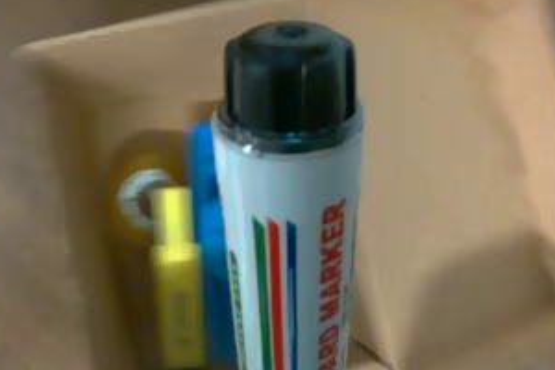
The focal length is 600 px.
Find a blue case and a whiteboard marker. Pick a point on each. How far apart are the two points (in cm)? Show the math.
Blue case: at (204, 211), depth: about 35.9 cm
Whiteboard marker: at (287, 184), depth: about 6.3 cm
Difference across the image: about 5.5 cm
Depth difference = 35.9 - 6.3 = 29.6 cm
Distance = sqrt(difference across the image^2 + depth difference^2) = sqrt(5.5^2 + 29.6^2) = 30.1 cm
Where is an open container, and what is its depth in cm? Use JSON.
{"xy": [450, 202], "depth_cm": 32.4}
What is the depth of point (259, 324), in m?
0.07
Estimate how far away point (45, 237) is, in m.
0.38
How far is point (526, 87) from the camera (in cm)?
35.0
